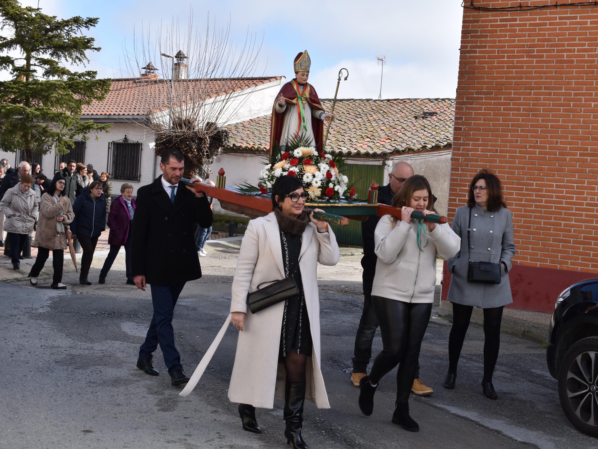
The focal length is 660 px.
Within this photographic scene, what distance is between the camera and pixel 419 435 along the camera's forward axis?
4621mm

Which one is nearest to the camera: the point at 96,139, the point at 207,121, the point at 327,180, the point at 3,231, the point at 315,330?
the point at 315,330

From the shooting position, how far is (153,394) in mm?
5171

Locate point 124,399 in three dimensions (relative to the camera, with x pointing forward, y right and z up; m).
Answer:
(5.00, -1.32, -1.33)

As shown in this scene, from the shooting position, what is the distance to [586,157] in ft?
28.0

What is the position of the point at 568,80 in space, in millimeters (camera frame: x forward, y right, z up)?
(8639, 3546, 1892)

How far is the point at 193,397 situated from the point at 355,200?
2.10 meters

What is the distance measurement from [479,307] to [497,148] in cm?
410

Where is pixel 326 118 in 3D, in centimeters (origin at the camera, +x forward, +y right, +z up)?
(660, 27, 106)

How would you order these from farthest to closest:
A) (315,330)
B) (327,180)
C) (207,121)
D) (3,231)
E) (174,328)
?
(207,121) → (3,231) → (174,328) → (327,180) → (315,330)

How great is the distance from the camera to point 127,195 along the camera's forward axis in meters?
10.9

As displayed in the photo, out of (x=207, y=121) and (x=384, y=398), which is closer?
(x=384, y=398)

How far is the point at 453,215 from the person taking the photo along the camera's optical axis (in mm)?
9066

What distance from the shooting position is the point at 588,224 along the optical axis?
27.9 ft

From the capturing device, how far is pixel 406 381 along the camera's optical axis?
474 cm

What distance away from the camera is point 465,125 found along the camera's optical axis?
9.23m

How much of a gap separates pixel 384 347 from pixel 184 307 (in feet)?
15.5

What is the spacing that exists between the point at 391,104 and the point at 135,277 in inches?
840

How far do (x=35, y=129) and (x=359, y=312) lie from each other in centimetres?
1522

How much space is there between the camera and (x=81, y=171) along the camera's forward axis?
45.9 ft

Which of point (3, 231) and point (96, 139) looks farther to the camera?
point (96, 139)

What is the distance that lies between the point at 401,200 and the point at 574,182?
476 cm

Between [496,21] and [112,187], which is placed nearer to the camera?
[496,21]
